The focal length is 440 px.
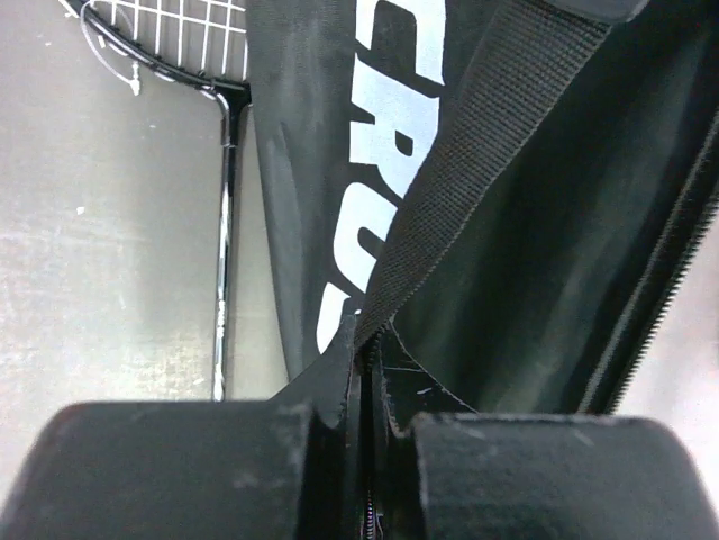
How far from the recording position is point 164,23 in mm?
197

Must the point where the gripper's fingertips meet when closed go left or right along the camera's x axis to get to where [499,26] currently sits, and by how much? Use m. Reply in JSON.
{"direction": "right", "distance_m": 0.017}

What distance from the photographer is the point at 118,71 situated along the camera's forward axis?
0.651ft

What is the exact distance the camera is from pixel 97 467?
0.031 meters

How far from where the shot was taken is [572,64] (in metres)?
0.055

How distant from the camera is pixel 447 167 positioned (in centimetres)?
6.5

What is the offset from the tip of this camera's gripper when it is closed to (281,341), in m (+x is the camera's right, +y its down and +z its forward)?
(-0.049, 0.021, 0.104)

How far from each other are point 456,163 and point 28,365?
0.237m

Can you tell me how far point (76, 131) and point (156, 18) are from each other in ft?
0.205

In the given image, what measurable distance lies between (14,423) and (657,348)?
1.578ft

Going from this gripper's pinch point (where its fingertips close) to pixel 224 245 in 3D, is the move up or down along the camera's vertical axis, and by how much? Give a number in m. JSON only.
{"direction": "up", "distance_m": 0.032}

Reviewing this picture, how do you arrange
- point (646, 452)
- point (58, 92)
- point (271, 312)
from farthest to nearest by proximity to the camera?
point (271, 312), point (58, 92), point (646, 452)

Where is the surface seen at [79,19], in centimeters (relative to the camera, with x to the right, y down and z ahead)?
(-12.4, -10.9, 18.8)

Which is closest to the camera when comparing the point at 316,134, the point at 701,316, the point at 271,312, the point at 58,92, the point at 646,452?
the point at 646,452

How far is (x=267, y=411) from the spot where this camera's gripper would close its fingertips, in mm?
115

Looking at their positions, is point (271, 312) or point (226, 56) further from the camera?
point (271, 312)

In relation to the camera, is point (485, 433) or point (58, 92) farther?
point (58, 92)

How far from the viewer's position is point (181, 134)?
214mm

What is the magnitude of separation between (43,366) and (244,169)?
138 millimetres

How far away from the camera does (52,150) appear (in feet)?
0.641

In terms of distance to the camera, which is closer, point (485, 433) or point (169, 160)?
point (485, 433)

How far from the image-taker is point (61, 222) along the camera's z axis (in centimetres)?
20.3

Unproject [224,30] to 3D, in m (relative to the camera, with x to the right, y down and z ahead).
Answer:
(-0.067, -0.114, 0.207)

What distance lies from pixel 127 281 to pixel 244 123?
0.326ft

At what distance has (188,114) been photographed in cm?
21.3

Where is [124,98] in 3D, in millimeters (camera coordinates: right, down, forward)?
(-112, -80, 202)

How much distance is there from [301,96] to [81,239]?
0.463 feet
